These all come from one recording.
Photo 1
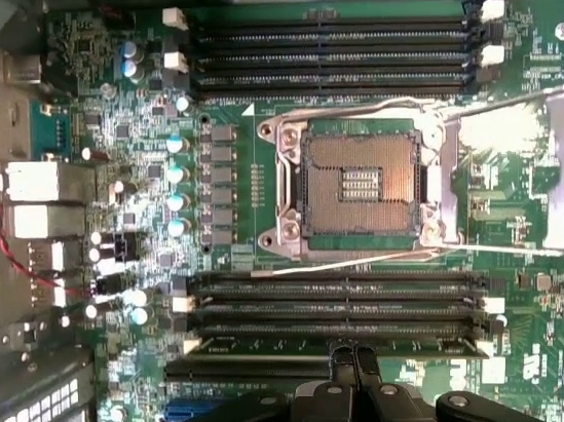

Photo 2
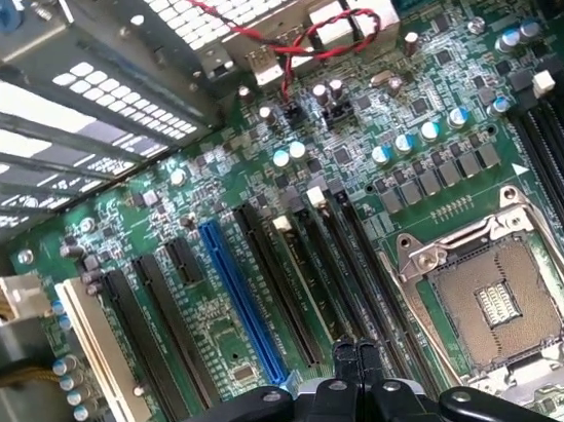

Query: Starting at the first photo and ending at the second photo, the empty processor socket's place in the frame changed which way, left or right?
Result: right
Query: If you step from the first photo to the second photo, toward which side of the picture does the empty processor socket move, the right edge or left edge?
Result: right edge
